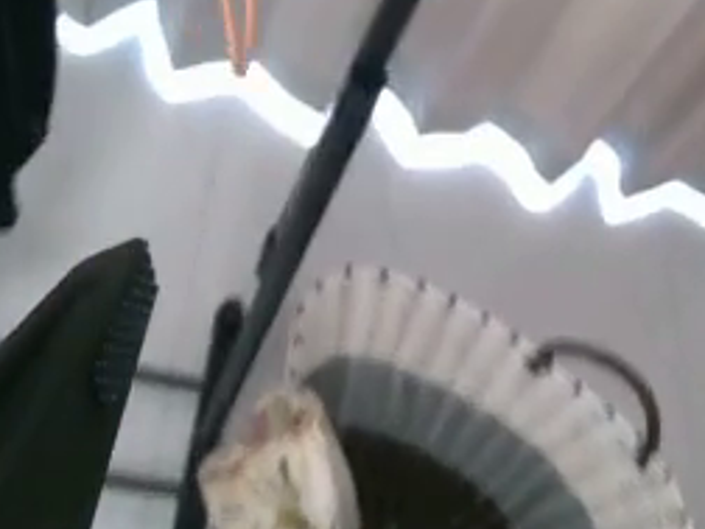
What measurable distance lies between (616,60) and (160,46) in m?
0.677

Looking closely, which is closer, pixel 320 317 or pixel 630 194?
pixel 320 317

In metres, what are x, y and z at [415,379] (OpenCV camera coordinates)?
(0.069, 0.124, 0.967)

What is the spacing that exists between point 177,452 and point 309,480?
52.5cm

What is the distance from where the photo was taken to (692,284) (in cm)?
153.5

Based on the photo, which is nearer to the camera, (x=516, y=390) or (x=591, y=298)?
(x=516, y=390)

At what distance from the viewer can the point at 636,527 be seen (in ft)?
2.778

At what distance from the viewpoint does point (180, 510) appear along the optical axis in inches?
43.80

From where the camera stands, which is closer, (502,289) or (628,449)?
(628,449)

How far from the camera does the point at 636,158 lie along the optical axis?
1.469 metres

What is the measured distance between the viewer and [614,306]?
57.61 inches

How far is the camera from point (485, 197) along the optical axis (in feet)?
4.842

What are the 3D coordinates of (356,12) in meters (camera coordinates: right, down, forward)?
(0.009, -0.348, 1.265)

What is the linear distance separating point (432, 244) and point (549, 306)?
8.42 inches

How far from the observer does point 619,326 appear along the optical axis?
57.12 inches

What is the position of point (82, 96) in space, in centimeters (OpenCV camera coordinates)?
(-38.3, -23.9, 133.2)

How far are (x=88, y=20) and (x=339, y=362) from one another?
0.730 meters

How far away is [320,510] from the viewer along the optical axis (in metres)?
0.691

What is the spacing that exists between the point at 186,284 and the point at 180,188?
0.480 ft

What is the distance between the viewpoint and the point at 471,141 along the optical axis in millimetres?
1492

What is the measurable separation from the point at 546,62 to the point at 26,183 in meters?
0.739
